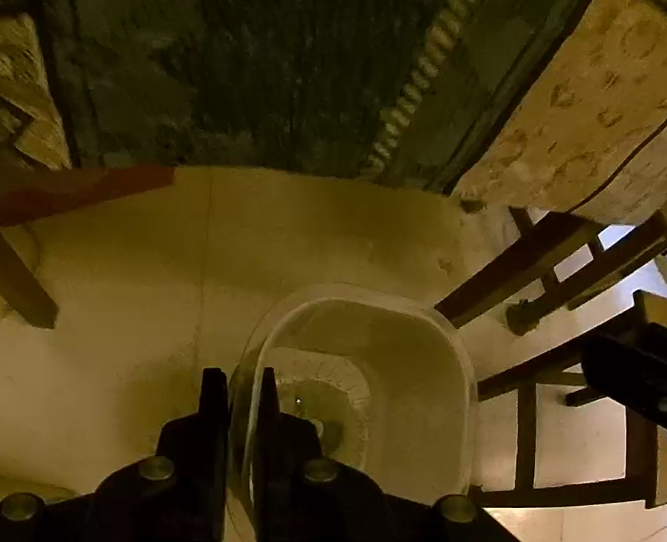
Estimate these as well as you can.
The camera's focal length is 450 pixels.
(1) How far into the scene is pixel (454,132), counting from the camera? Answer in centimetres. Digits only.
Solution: 25.9
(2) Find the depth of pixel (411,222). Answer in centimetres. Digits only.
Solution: 95.8
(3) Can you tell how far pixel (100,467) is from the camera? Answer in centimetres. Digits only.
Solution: 57.6
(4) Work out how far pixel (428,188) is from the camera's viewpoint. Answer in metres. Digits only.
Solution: 0.314
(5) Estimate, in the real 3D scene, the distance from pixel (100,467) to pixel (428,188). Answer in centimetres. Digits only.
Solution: 61.9
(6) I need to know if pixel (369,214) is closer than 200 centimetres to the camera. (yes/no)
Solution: yes
